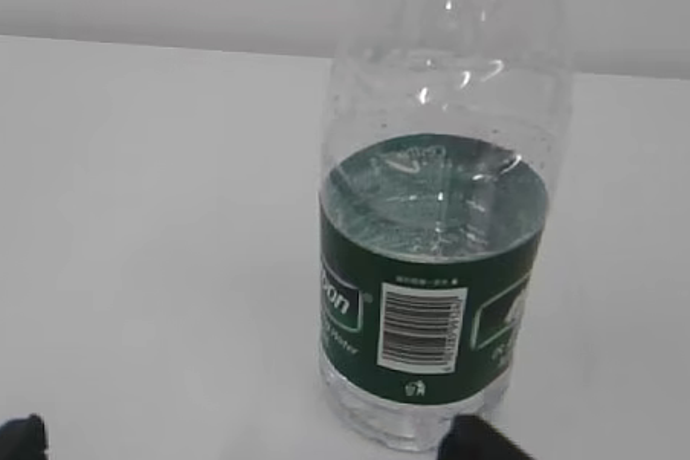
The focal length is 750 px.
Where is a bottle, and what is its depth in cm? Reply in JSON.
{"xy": [451, 89], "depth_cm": 42.6}
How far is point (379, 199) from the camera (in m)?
0.182
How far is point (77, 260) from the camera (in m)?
0.327
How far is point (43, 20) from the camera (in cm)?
53.3
